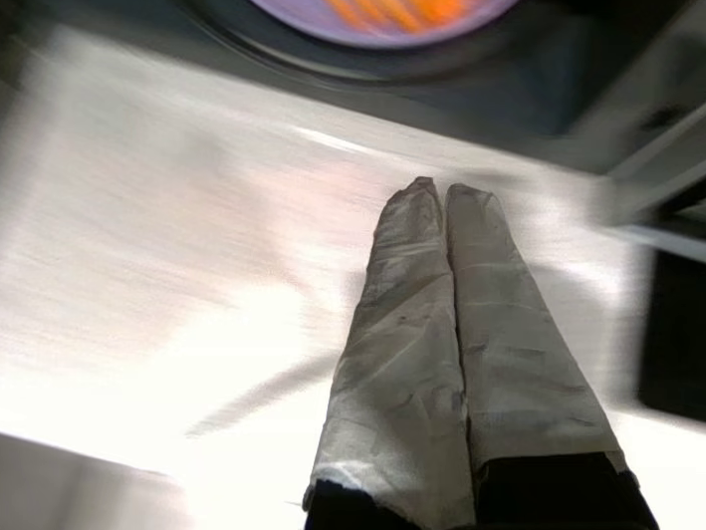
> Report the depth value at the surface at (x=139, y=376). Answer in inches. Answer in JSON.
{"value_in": 15.1}
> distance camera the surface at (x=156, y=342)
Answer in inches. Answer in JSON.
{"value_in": 15.3}
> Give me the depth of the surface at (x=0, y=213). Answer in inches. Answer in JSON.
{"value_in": 15.6}
